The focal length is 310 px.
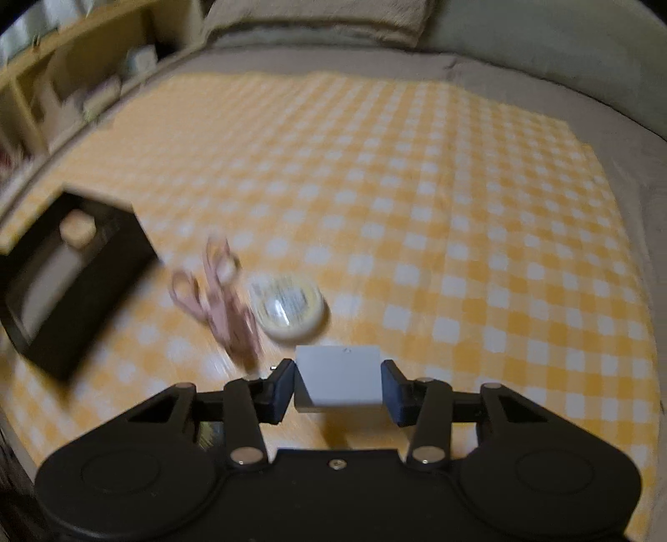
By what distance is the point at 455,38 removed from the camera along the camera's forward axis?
584mm

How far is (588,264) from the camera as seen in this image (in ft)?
0.794

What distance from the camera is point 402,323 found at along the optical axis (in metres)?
0.227

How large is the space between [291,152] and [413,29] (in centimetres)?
57.2

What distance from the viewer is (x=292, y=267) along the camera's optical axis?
0.263 m

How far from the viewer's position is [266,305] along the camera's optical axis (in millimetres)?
226

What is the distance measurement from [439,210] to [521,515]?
11.35 inches

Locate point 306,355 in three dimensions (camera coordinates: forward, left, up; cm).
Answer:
(13.7, 1.6, -3.0)

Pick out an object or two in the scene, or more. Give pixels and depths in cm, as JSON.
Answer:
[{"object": "round tin", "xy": [290, 307], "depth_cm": 22.4}, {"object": "checkered mat", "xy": [459, 200], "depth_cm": 29.8}]

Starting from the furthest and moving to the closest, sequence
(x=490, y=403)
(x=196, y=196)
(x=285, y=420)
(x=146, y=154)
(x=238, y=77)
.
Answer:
(x=238, y=77)
(x=146, y=154)
(x=196, y=196)
(x=285, y=420)
(x=490, y=403)

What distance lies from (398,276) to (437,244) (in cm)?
5.2

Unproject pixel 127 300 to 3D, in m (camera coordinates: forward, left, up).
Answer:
(0.253, 0.209, -0.011)

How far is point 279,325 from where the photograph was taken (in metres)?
0.217

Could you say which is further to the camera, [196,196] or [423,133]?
[423,133]

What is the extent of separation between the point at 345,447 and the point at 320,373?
84 millimetres

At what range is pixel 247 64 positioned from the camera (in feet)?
2.059

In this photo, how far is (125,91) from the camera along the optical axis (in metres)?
0.571

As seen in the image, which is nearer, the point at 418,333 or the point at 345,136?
the point at 418,333
